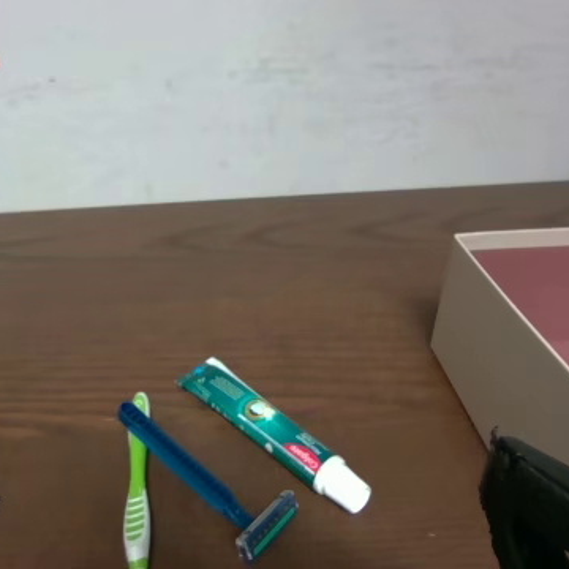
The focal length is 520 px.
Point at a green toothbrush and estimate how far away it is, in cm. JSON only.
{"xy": [136, 511], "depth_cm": 25.2}
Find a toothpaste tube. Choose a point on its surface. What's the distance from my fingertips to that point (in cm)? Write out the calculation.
Where the fingertips would meet: pixel (221, 467), depth ≈ 9.5 cm
Toothpaste tube: pixel (214, 384), depth ≈ 32.9 cm
Ahead = object depth - fingertip depth = 32.9 - 9.5 = 23.4 cm
Right of the fingertips ≈ -0.7 cm
Down from the fingertips ≈ 3.0 cm
Distance = √(ahead² + right² + down²) = √(23.4² + (-0.7)² + 3.0²) = 23.6 cm
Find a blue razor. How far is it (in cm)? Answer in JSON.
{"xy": [260, 528], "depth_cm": 24.7}
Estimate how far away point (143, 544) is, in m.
0.240
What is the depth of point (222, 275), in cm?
47.0
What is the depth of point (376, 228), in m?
0.539
